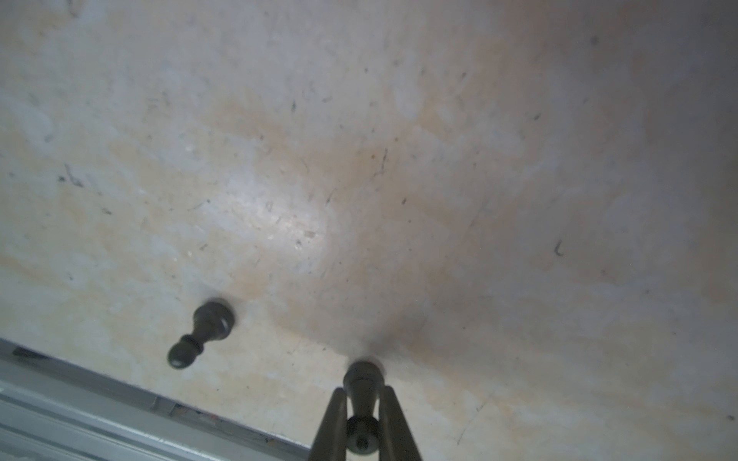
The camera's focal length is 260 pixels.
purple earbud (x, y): purple earbud not found
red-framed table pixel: no red-framed table in this image
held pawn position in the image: (361, 379)
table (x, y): (519, 199)
